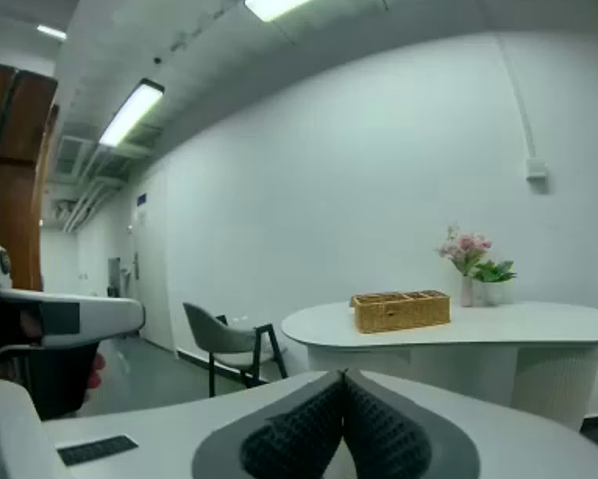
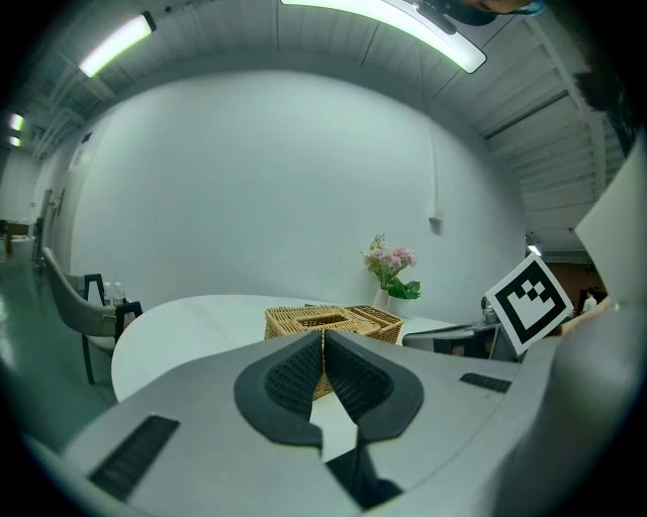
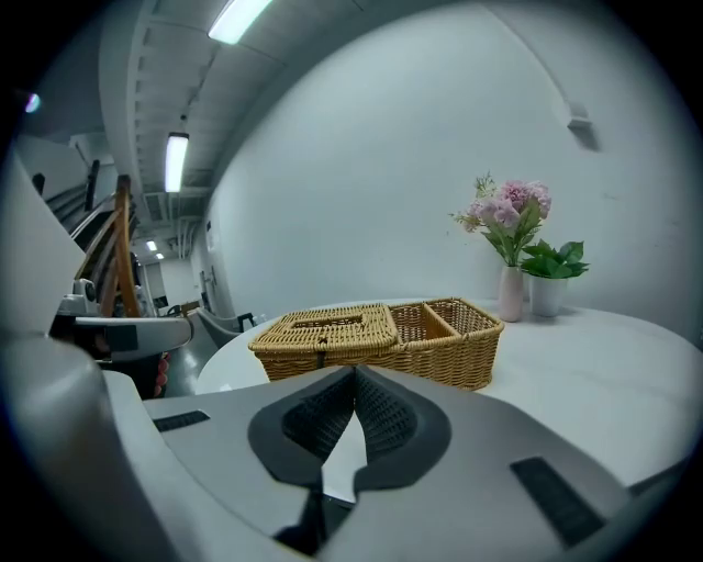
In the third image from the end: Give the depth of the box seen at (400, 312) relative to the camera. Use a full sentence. The depth of the box seen at (400, 312) is 68.4 centimetres.
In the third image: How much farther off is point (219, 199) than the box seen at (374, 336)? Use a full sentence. The front-to-back separation from the box seen at (374, 336) back to point (219, 199) is 162.4 centimetres.
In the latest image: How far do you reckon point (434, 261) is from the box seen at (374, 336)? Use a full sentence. As the crow flies, point (434, 261) to the box seen at (374, 336) is 47.0 centimetres.
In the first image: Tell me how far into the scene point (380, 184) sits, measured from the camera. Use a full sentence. The camera's distance to point (380, 184) comes out to 123.5 centimetres.
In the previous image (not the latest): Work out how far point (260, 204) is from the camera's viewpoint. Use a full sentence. The z-distance from the camera to point (260, 204) is 67.7 centimetres.
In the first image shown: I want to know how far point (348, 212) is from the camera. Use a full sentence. The depth of point (348, 212) is 133.5 centimetres.
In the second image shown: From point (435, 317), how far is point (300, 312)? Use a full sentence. Point (435, 317) and point (300, 312) sit about 101.9 centimetres from each other.
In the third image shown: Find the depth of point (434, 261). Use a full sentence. Point (434, 261) has a depth from the camera of 54.7 centimetres.
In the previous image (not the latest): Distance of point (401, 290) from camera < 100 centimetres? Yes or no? Yes.
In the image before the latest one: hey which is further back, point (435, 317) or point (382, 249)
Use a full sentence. Of point (435, 317) and point (382, 249), the one sitting further away is point (435, 317).
